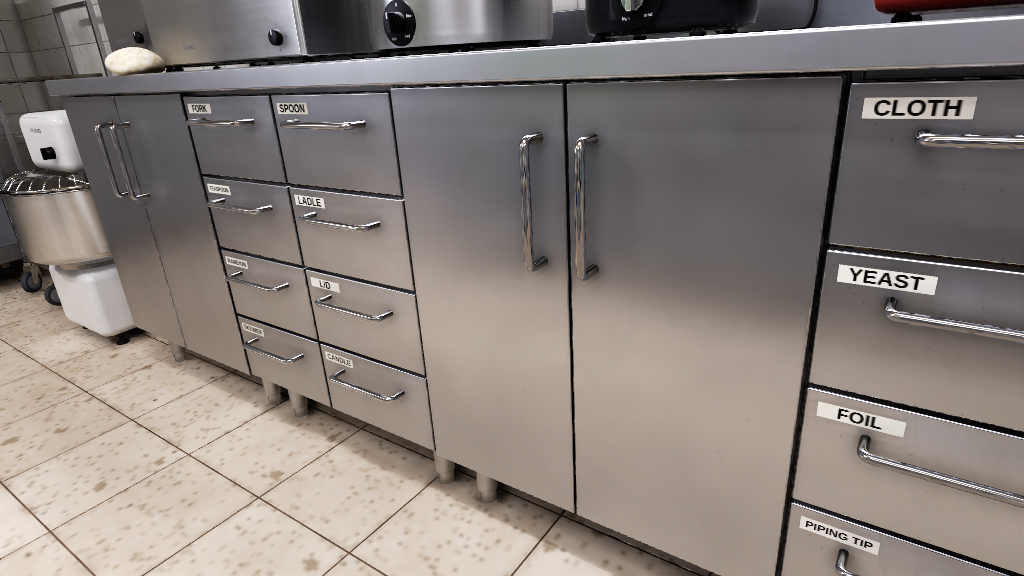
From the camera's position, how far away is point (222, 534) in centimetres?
123.9

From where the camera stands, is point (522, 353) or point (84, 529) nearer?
point (522, 353)

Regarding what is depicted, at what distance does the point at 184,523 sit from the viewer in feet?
4.184

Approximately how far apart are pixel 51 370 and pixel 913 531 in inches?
94.15

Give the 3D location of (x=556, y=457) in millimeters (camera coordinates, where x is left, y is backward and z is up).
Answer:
(-76, -1011, -288)

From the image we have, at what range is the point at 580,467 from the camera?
3.237 ft

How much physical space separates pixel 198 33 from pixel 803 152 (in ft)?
4.200

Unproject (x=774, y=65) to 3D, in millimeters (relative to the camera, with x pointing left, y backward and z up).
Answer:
(-266, -604, 226)

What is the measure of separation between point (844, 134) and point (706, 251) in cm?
19.6

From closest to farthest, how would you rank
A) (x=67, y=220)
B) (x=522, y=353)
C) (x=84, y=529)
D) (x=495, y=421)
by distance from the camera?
(x=522, y=353) → (x=495, y=421) → (x=84, y=529) → (x=67, y=220)

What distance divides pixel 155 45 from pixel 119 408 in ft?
3.359

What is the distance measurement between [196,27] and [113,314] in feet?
4.089

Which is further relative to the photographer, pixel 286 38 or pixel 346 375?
pixel 346 375

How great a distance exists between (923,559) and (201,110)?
147.7 cm

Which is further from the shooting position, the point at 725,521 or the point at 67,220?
the point at 67,220

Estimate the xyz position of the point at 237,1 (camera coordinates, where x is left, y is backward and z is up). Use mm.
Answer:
(554, -1202, 579)

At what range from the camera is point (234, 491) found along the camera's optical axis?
1.363 meters

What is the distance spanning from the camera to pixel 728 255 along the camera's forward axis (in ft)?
2.373

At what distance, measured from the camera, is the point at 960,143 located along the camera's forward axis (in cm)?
52.8

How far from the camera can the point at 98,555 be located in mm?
1204

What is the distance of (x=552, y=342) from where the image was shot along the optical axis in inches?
36.64

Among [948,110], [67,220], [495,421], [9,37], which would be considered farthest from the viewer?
[9,37]

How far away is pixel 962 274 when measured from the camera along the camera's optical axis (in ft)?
1.955
